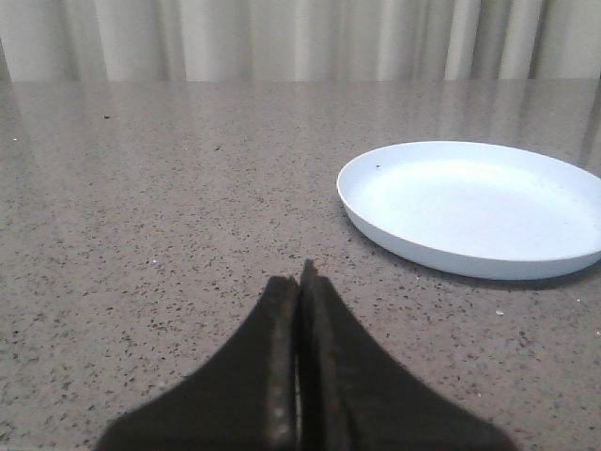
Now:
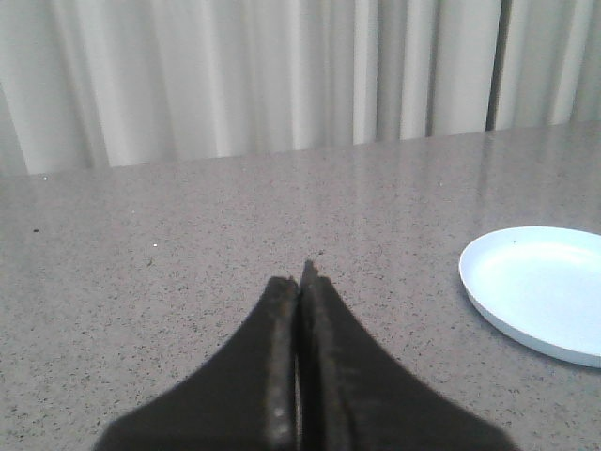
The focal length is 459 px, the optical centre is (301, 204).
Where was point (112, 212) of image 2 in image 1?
[183, 110]
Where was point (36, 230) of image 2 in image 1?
[107, 117]
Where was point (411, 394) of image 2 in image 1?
on the gripper
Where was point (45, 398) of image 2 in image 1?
[94, 237]
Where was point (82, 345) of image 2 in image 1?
[140, 200]
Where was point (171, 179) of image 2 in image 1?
[245, 92]
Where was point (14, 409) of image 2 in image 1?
[60, 241]
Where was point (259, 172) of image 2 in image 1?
[339, 93]
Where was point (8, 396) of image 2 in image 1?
[56, 231]
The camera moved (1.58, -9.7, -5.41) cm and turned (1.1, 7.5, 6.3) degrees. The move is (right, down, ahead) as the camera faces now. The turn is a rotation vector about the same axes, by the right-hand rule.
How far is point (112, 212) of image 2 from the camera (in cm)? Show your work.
Same point in image 1: (183, 110)
Lens distortion: small
Corrected for the turn = (183, 110) rotated by (-1.1, -7.5, -6.3) degrees = (107, 133)
Shift in y = 133 − 212 = -79 px
Pixels from centre = 133 − 204 = -71 px
Depth = (focal length × move down − pixels from centre × move ahead) / shift = (459 × (-9.7) − (-71) × (-5.41)) / (-79) = (-4452.3 − 384.11) / (-79) = -4836.41 / (-79) = 61.2 cm
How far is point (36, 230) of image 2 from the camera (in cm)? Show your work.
Same point in image 1: (107, 117)
Lens distortion: small
Corrected for the turn = (107, 117) rotated by (-1.1, -7.5, -6.3) degrees = (24, 147)
Shift in y = 147 − 230 = -83 px
Pixels from centre = 147 − 204 = -57 px
Depth = (focal length × move down − pixels from centre × move ahead) / shift = (459 × (-9.7) − (-57) × (-5.41)) / (-83) = (-4452.3 − 308.37) / (-83) = -4760.67 / (-83) = 57.4 cm
